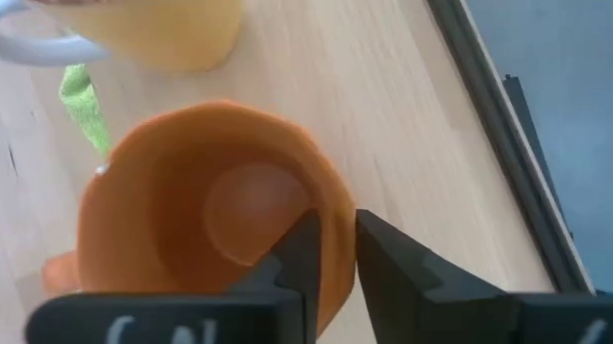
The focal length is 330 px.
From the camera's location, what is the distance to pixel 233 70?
8.49 inches

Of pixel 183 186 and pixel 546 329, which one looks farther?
pixel 183 186

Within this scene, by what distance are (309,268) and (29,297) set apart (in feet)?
1.43

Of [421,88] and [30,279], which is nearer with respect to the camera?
[421,88]

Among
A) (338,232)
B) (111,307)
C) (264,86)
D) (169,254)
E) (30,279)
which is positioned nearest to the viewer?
(111,307)

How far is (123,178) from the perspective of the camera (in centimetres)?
10.3

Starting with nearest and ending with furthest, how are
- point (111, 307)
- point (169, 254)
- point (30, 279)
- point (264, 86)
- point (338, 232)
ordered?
point (111, 307)
point (338, 232)
point (169, 254)
point (264, 86)
point (30, 279)

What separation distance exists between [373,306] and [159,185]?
0.09 m

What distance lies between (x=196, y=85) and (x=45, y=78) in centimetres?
27.8

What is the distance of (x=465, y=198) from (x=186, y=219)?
0.17 m

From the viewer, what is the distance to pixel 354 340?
205 millimetres

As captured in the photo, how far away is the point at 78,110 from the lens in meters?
0.33

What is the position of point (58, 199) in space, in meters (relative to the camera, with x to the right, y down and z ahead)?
(-0.281, 0.031, 0.361)

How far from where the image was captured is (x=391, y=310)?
7.2cm

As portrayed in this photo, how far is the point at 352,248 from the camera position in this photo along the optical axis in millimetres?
96

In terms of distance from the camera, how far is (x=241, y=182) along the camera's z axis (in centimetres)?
14.6

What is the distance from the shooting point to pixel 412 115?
220mm

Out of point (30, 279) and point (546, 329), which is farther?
point (30, 279)

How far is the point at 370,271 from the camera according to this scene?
84 mm

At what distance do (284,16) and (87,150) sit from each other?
28.8 centimetres

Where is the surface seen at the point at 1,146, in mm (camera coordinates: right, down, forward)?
(-346, -29, 361)

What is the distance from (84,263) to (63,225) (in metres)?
0.34

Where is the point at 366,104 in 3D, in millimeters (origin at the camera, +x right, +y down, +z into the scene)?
(40, -45, 218)
